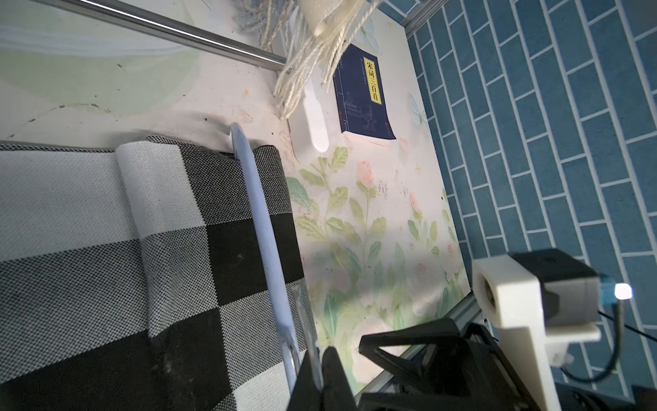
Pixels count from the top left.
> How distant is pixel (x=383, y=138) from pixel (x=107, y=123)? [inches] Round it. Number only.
17
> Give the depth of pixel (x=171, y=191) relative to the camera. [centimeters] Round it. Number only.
21
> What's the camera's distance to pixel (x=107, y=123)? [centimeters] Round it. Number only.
21
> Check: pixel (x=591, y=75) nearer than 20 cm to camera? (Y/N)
N
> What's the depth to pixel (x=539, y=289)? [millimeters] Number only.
118
